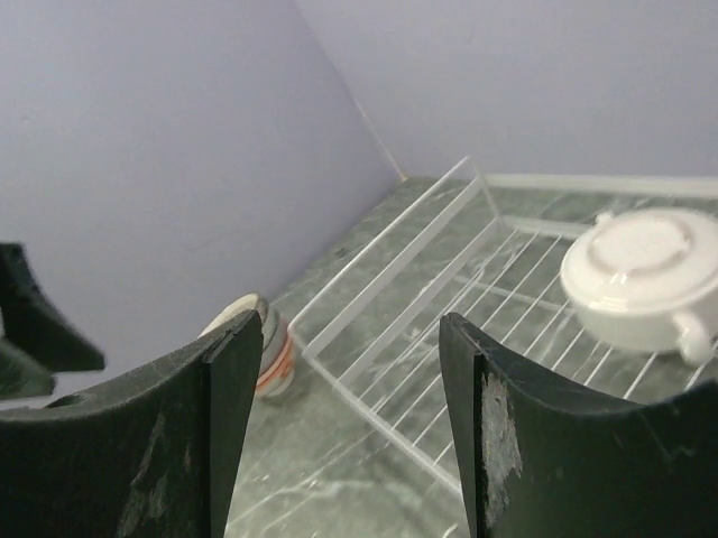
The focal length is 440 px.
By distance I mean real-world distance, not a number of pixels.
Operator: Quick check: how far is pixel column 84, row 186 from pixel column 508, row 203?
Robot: 59.3 cm
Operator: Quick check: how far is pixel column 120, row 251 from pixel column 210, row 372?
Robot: 64.9 cm
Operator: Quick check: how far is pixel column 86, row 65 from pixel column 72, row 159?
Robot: 12.8 cm
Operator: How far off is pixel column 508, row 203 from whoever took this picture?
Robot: 60.5 cm
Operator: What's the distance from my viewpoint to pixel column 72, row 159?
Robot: 60.2 cm
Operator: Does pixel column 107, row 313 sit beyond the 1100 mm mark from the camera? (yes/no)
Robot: no
